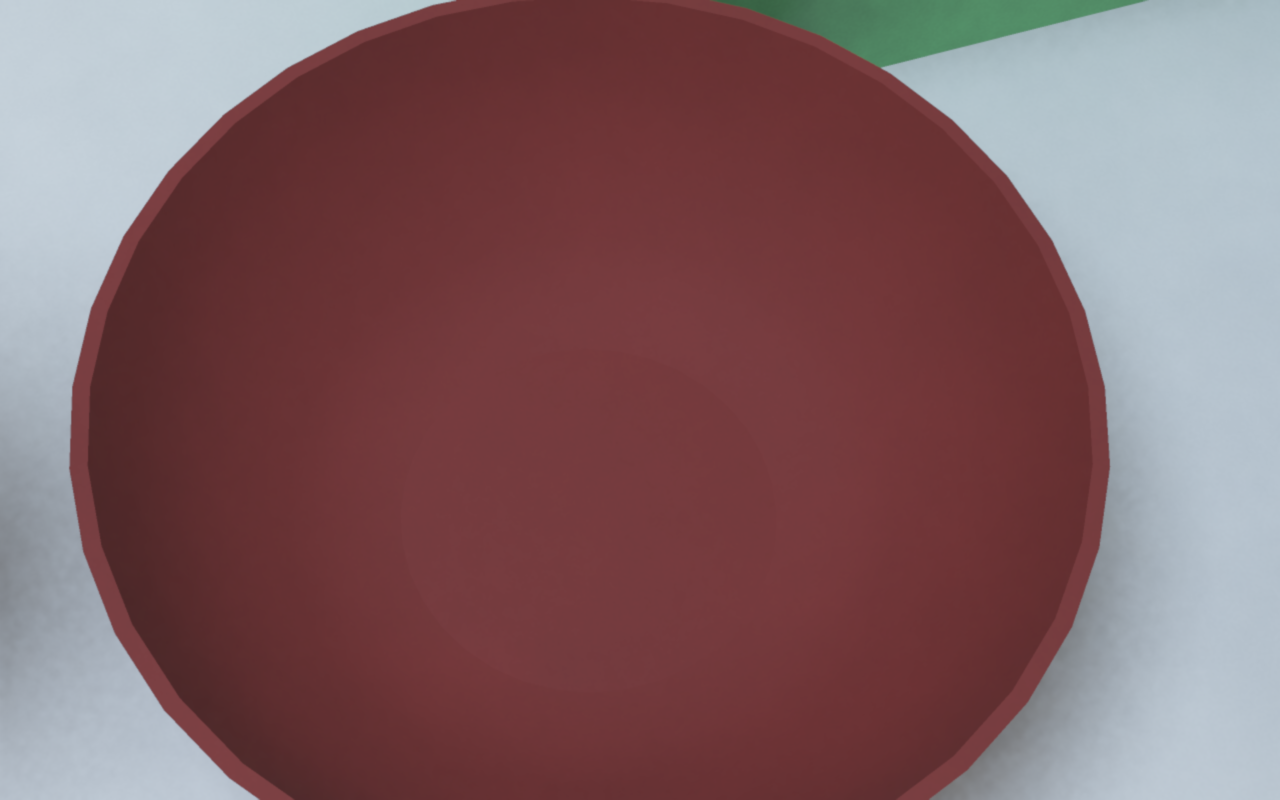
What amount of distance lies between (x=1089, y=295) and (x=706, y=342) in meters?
0.086

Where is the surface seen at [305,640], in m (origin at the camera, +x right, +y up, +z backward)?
(-0.061, -0.044, -0.334)

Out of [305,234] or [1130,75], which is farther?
[1130,75]

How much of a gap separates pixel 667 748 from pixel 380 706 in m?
0.053

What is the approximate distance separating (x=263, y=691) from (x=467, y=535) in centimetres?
5.8

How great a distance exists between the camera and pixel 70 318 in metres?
0.382

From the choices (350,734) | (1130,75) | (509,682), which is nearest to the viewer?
(350,734)

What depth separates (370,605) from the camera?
0.349 m

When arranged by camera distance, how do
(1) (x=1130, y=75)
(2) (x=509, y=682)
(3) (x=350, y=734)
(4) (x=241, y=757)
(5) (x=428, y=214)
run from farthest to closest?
1. (1) (x=1130, y=75)
2. (5) (x=428, y=214)
3. (2) (x=509, y=682)
4. (3) (x=350, y=734)
5. (4) (x=241, y=757)

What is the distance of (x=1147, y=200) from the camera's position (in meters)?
0.408

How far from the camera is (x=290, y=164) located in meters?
0.351

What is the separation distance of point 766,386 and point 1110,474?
0.239ft

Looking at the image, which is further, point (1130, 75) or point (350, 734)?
point (1130, 75)

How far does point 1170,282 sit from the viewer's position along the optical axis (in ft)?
1.307

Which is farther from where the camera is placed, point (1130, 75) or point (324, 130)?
point (1130, 75)

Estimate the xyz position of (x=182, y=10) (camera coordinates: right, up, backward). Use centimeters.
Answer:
(-10.5, 8.9, -42.1)

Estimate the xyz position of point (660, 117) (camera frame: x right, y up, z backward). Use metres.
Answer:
(0.004, 0.057, -0.371)

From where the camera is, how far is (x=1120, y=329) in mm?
392

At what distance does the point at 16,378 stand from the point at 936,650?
0.632 ft

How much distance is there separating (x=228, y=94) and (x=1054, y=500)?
206 mm

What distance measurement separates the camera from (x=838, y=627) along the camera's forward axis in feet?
1.136

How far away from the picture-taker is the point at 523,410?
1.220ft

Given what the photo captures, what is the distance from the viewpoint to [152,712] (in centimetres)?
34.3
